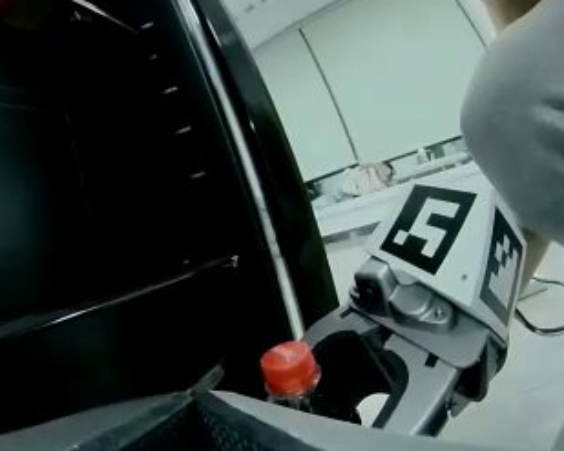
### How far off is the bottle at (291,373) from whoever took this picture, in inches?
5.0 in

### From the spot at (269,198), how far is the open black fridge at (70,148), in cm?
38.5 cm

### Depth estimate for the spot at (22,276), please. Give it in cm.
28.6 cm

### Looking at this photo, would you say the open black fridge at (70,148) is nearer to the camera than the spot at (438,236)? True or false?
false

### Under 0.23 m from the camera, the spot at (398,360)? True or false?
true

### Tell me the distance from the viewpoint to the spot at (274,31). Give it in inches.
131.7 in

